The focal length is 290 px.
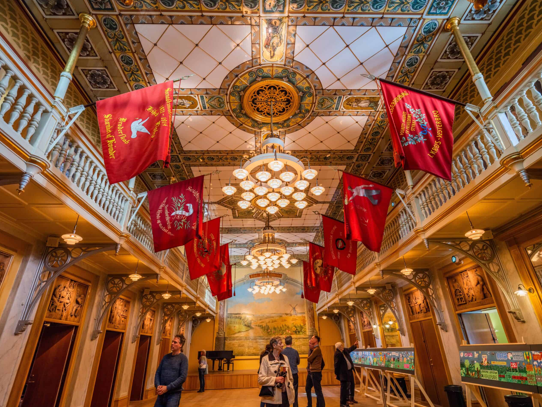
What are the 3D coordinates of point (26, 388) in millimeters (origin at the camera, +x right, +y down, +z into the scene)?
(-5409, 4087, 6477)

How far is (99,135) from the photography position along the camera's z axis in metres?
7.91

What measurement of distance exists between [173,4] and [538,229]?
781 cm

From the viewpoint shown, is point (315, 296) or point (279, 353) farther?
point (315, 296)

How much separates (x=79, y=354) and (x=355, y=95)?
9457mm

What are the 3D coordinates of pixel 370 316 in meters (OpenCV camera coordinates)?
(4.61, 5.22, 13.58)

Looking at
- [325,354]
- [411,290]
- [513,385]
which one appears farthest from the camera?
[325,354]

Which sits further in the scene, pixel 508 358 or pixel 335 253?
pixel 335 253

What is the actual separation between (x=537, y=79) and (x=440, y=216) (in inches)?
100

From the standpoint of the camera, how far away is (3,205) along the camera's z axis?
4521 millimetres

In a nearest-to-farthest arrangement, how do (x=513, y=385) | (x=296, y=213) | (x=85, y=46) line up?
(x=513, y=385), (x=85, y=46), (x=296, y=213)

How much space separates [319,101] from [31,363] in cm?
838

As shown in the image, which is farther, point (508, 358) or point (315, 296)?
point (315, 296)

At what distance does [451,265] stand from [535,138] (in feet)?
17.2

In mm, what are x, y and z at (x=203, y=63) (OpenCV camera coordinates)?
(-1480, -3087, 6464)

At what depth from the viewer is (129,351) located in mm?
10097

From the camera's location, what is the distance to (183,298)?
42.5ft

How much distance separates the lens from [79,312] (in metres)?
7.41

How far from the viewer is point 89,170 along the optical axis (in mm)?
5010

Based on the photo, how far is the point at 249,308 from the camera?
2009 cm

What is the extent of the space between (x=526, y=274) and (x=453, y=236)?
1334mm

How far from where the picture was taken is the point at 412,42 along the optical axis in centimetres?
603

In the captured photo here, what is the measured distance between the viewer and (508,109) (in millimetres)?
4190
